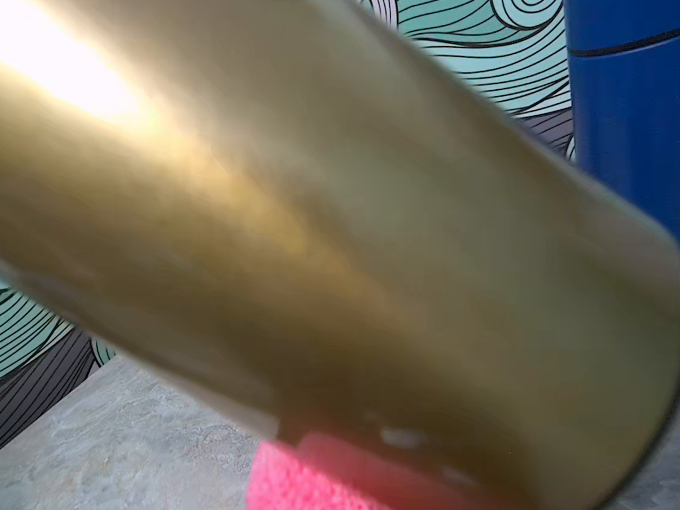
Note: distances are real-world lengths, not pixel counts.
<question>Find the distance between pixel 657,28 and pixel 160,406.</question>
<answer>Roughly 47cm</answer>
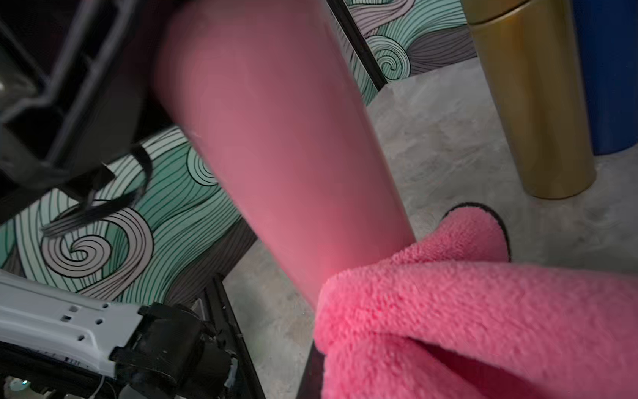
<question>Find the distance between pixel 421,276 and pixel 459,38.</question>
<answer>Roughly 72cm</answer>
